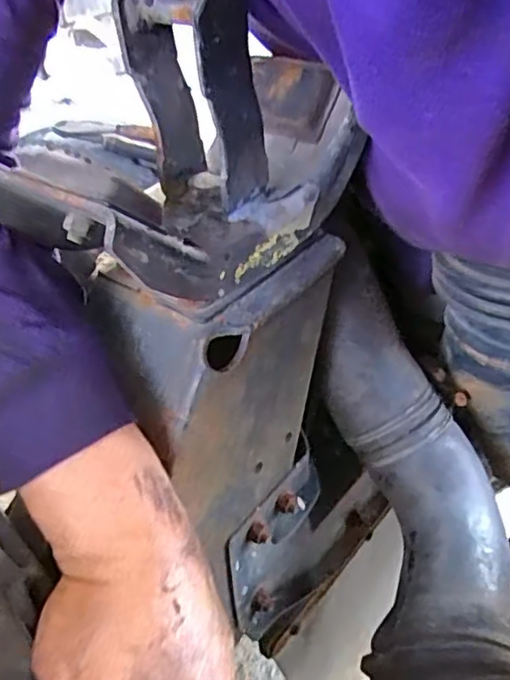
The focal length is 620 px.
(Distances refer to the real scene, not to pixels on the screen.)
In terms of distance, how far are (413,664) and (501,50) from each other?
0.330 m

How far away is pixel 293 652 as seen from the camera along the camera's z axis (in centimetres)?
55.1

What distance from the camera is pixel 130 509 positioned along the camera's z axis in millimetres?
295

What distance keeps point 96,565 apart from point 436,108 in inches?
9.91

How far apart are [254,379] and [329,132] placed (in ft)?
0.499

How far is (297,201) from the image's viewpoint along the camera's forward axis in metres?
0.350

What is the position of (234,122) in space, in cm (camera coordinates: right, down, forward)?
(-1.0, -10.8, 30.8)

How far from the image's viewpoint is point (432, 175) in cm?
31.5

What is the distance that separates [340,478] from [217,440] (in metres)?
0.221

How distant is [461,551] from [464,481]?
0.163 feet

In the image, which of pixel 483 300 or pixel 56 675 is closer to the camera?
pixel 56 675

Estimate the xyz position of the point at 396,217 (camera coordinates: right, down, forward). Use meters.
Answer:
(0.093, -0.081, 0.409)

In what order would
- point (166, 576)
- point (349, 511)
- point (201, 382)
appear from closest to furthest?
point (166, 576) → point (201, 382) → point (349, 511)

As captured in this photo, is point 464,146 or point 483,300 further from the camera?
point 483,300

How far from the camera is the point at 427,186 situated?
33.0 centimetres

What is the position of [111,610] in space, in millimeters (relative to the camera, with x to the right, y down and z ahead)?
(-64, 120, 277)

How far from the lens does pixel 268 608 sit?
1.605 feet

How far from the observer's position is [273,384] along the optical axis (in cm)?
37.8

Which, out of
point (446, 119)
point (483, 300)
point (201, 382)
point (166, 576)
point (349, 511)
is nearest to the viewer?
point (446, 119)

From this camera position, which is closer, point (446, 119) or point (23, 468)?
point (446, 119)

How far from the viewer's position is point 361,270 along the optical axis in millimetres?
425

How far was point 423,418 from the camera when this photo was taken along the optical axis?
443 mm

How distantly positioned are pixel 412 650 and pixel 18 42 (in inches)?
15.34
